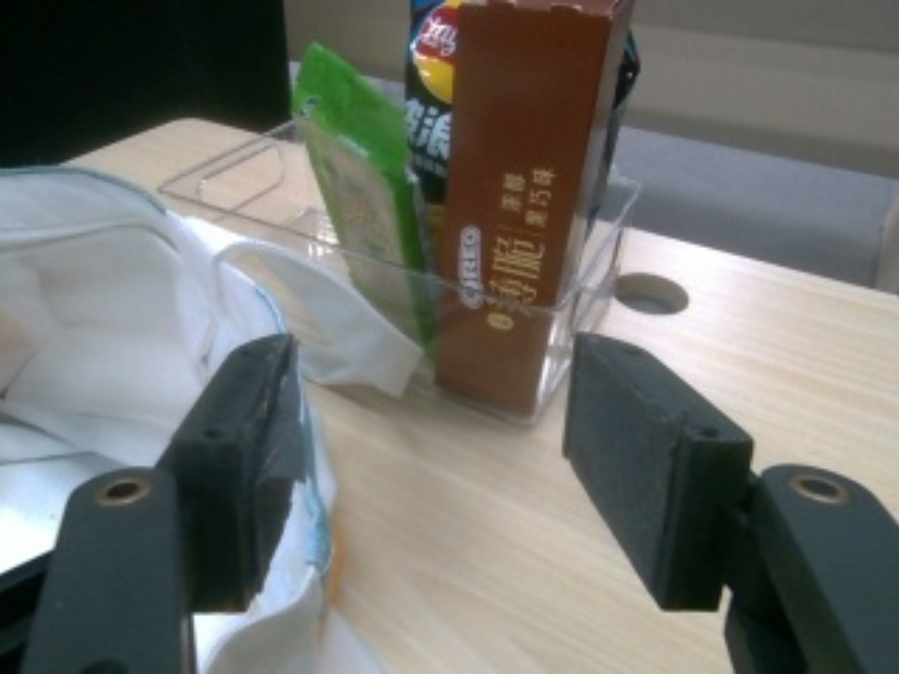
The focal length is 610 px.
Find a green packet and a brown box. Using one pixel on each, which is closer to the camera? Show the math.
Green packet: at (346, 119), depth ≈ 28.1 cm
Brown box: at (537, 46), depth ≈ 20.9 cm
Compare the depths: 20.9 < 28.1
Closer: brown box
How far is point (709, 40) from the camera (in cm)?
128.3
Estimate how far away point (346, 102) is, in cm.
28.1
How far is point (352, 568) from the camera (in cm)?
25.8
